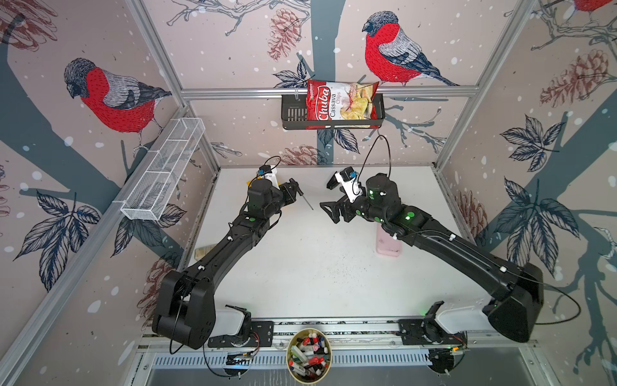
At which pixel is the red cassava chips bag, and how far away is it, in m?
(343, 101), 0.885 m
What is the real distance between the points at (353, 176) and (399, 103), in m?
0.593
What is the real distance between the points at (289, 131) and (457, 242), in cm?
85.4
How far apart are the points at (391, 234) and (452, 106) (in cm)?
79.3
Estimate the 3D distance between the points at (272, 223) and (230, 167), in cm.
67.8
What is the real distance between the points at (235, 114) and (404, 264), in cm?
94.6
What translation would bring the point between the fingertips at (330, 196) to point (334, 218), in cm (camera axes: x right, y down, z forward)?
0.6, 5.7, -8.5
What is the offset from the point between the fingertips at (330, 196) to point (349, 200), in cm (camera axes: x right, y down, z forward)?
4.7, 0.7, -9.6
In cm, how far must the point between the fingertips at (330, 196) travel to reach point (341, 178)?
11.5
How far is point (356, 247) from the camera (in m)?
0.938
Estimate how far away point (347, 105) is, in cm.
88.9
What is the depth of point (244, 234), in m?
0.565
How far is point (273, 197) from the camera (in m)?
0.716
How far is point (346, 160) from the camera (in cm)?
125.4
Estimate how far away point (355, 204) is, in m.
0.637
